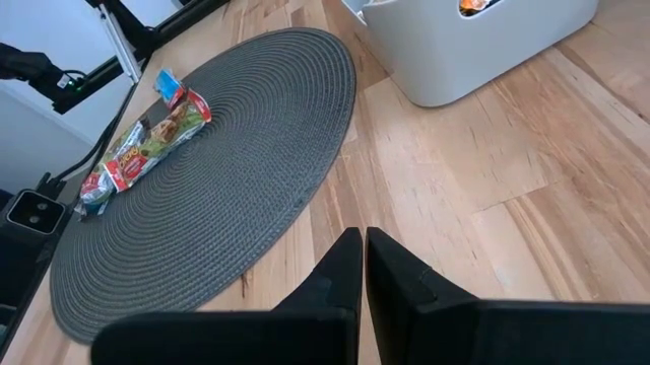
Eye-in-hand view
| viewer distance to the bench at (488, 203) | 165 millimetres. |
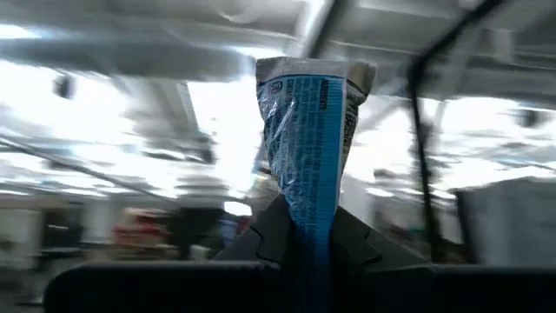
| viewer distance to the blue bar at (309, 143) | 78 millimetres. |
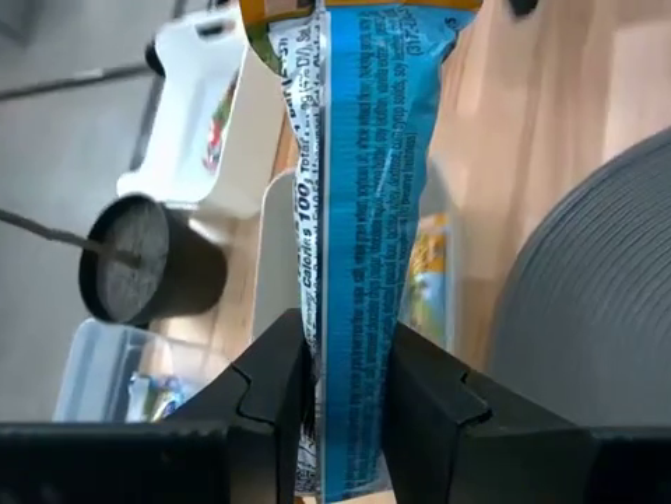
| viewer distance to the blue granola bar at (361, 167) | 73 millimetres. |
